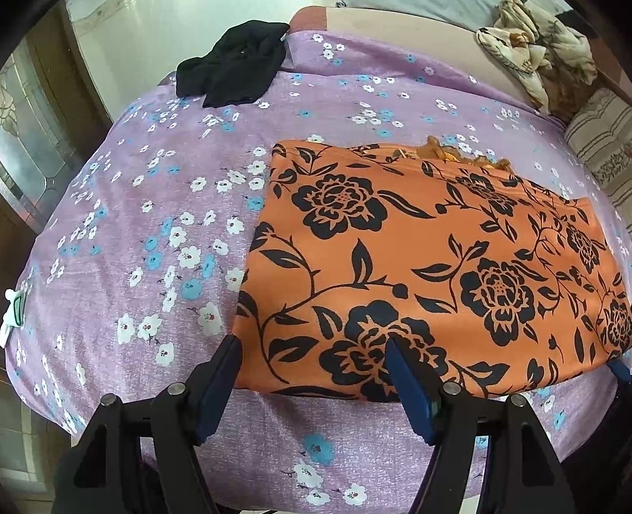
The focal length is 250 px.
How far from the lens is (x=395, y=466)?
11.1cm

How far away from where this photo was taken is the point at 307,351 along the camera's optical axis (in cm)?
13.1

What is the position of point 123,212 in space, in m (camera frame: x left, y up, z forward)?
(0.250, 0.063, 0.250)

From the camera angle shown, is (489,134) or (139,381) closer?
(139,381)

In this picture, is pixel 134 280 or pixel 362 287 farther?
pixel 134 280

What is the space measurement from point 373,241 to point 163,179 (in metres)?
0.280

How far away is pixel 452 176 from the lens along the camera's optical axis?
0.234 metres

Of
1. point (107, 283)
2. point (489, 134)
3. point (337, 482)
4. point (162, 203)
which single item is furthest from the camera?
point (489, 134)

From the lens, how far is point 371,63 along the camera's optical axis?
0.433 metres

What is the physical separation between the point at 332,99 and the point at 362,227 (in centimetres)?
32.6

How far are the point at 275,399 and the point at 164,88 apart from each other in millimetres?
811

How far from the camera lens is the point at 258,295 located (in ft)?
0.494

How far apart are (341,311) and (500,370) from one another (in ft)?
0.378

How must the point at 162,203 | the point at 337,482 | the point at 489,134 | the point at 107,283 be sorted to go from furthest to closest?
the point at 489,134, the point at 162,203, the point at 107,283, the point at 337,482

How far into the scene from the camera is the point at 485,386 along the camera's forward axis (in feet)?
0.369

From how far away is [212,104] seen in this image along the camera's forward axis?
0.391 m

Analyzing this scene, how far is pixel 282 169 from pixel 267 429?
0.694 feet

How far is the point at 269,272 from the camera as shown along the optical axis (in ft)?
0.526

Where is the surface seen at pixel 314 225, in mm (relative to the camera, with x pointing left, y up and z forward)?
(1, 23, 181)

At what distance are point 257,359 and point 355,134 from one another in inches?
11.92

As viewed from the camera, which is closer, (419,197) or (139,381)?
(139,381)

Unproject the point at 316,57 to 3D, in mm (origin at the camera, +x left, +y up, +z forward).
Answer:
(-4, 462, 442)

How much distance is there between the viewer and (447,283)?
15.5cm
